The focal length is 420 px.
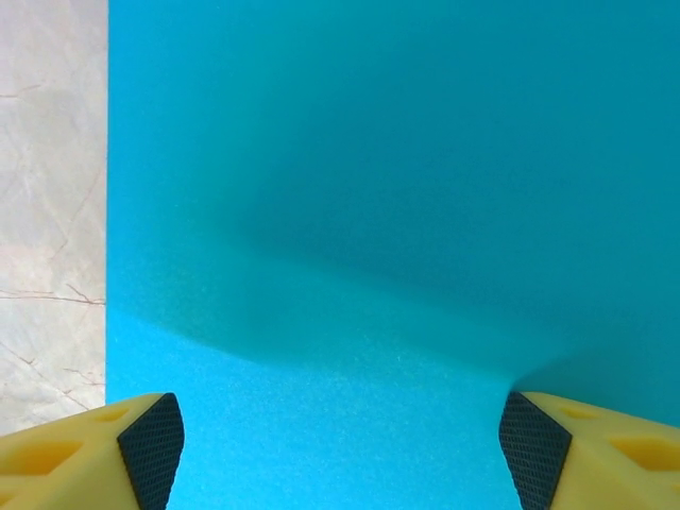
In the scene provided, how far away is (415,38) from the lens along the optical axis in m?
0.071

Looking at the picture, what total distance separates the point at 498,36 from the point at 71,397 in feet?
0.496

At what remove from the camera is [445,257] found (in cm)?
8.3

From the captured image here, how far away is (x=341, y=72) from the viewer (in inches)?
2.99

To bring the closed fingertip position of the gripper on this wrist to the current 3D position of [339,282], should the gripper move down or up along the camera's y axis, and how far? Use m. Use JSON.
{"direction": "up", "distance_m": 0.030}

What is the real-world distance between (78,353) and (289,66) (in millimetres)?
104

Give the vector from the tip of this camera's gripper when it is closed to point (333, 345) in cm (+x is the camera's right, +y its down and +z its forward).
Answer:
(-0.2, -1.4, 0.5)

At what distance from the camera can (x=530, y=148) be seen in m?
0.072

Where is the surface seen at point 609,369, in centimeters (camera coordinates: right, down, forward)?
(5.5, 2.2, 8.2)

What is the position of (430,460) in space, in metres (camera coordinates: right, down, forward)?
(0.024, 0.050, 0.102)

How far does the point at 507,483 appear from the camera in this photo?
99 mm

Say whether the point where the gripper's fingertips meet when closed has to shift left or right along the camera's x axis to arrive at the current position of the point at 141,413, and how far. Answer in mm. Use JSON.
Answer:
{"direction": "left", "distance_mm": 38}

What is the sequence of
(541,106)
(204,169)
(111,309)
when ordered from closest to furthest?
(541,106) < (204,169) < (111,309)

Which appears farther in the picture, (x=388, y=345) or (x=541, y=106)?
(x=388, y=345)

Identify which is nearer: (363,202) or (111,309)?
(363,202)

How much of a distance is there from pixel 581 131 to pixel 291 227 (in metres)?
0.056

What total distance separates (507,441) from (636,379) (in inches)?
1.16

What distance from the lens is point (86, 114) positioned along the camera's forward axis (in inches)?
3.67

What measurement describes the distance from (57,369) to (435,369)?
11.5 centimetres

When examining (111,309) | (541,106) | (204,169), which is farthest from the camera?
(111,309)

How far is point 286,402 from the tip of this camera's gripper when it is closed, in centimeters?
2.1

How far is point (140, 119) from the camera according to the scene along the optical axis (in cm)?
9.0

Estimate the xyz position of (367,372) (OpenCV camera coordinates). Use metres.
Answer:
(0.008, 0.027, 0.098)

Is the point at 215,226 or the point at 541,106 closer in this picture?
the point at 541,106

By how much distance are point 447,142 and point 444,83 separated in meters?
0.010

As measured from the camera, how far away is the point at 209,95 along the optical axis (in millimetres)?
84

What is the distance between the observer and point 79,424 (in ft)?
0.245
